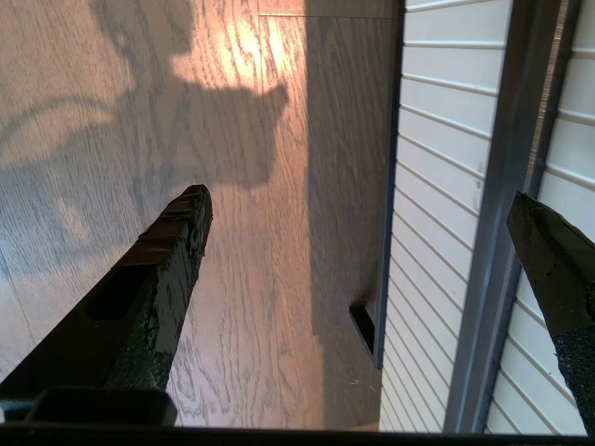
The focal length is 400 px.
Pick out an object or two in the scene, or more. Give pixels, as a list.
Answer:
- handle (510, 185)

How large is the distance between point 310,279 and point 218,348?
143 mm

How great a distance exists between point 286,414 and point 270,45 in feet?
1.577

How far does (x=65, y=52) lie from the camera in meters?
0.346

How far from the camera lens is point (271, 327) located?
500mm

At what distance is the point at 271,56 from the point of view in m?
0.374

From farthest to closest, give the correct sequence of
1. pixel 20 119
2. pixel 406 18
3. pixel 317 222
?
pixel 317 222
pixel 20 119
pixel 406 18

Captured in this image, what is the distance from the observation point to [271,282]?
1.550 ft

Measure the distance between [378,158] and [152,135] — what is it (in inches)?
9.08

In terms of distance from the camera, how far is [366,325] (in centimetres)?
48.3

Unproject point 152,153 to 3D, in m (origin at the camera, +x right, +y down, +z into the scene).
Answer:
(-0.138, -0.066, 0.391)

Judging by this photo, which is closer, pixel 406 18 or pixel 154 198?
pixel 406 18

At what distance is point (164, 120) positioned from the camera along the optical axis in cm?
38.1

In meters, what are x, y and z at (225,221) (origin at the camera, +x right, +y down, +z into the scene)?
(-0.076, -0.002, 0.431)

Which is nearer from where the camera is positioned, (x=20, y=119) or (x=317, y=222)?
(x=20, y=119)

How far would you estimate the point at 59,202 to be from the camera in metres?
0.393

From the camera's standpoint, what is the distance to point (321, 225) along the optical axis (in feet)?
1.492

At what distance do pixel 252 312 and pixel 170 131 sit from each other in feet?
0.750
